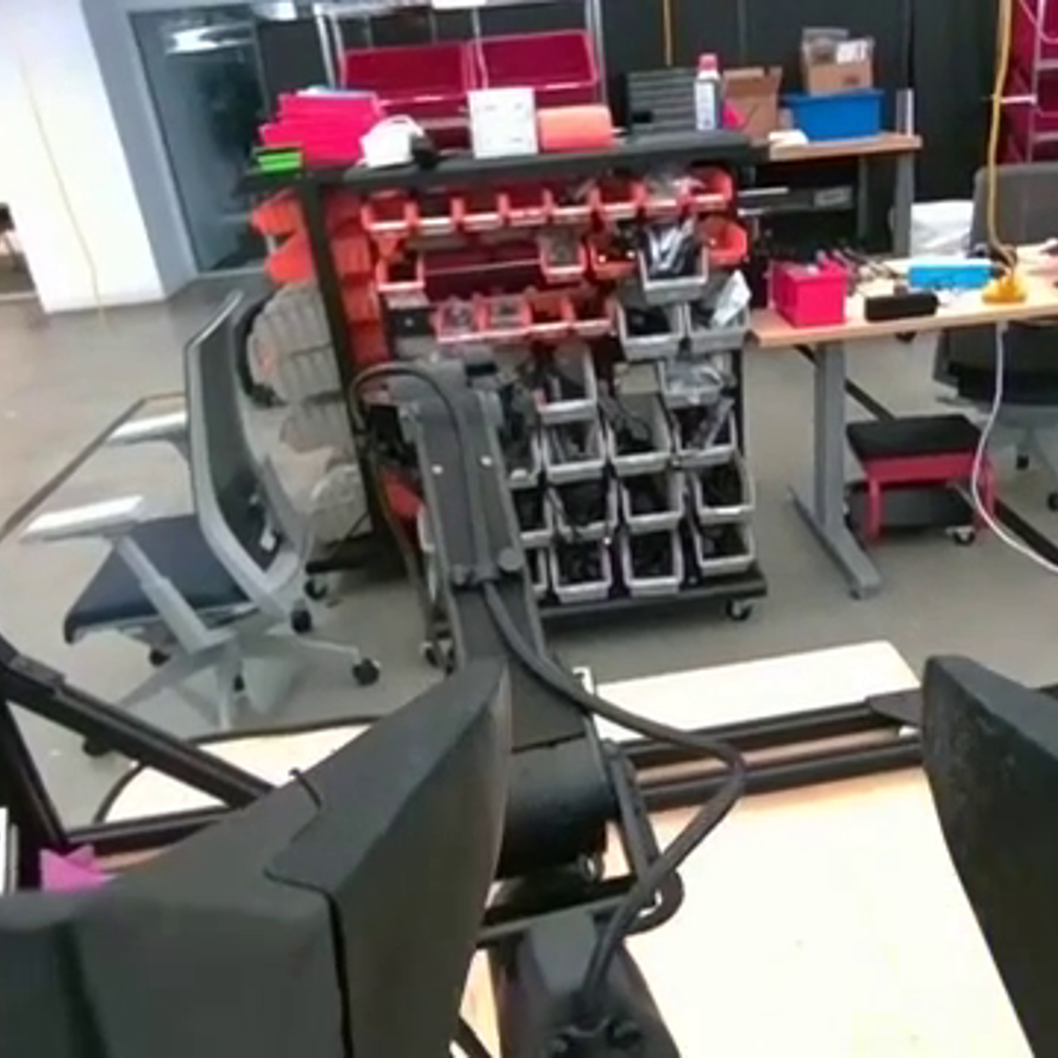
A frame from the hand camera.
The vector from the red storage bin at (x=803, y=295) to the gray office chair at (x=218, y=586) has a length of 1.58 m.
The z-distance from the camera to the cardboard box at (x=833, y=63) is 5.06 m.
